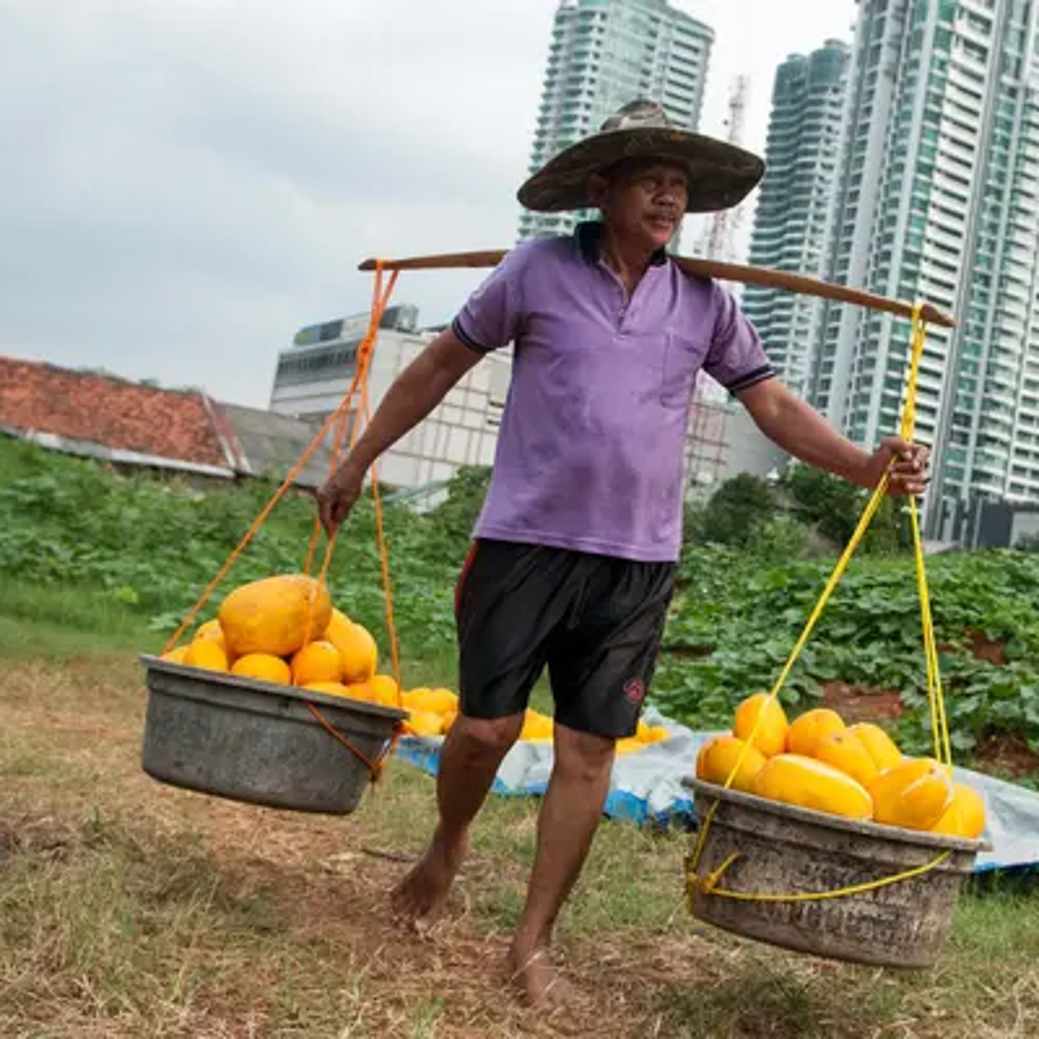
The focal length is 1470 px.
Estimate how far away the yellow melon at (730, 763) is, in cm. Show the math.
Opposite edges: (699, 749), (757, 775)
Physical span ≈ 11.5 cm
Span in pixels = √((757 - 699)² + (775 - 749)²) = 64 px
Distance = focal length × physical span / span in pixels = 1470 × 11.5 / 64 = 264.1 cm
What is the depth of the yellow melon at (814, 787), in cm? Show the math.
Opposite edges: (757, 773), (872, 800)
Physical span ≈ 20.4 cm
Span in pixels = √((872 - 757)² + (800 - 773)²) = 118 px
Distance = focal length × physical span / span in pixels = 1470 × 20.4 / 118 = 254.1 cm
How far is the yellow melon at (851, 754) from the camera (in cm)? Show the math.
Opposite edges: (819, 739), (880, 774)
Physical span ≈ 12.8 cm
Span in pixels = √((880 - 819)² + (774 - 739)²) = 70 px
Distance = focal length × physical span / span in pixels = 1470 × 12.8 / 70 = 268.8 cm
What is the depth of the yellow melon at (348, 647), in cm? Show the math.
Opposite edges: (332, 610), (362, 682)
Physical span ≈ 18.4 cm
Span in pixels = √((362 - 332)² + (682 - 610)²) = 78 px
Distance = focal length × physical span / span in pixels = 1470 × 18.4 / 78 = 346.8 cm
